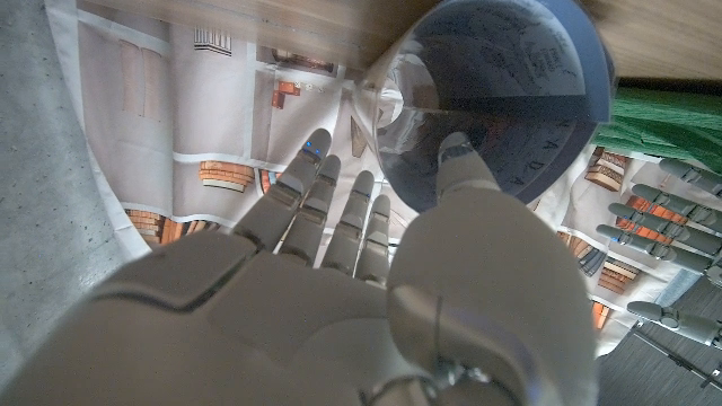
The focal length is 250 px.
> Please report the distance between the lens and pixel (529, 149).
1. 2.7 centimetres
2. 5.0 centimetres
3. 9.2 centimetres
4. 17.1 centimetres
4
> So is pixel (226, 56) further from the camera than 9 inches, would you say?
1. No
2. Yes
2
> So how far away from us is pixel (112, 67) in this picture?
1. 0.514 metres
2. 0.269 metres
1
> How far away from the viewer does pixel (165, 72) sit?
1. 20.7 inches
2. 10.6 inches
1
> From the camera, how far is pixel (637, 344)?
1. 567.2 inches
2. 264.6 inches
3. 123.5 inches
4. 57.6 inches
4
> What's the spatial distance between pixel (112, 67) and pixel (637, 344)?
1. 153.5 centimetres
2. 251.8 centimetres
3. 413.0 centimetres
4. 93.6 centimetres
2
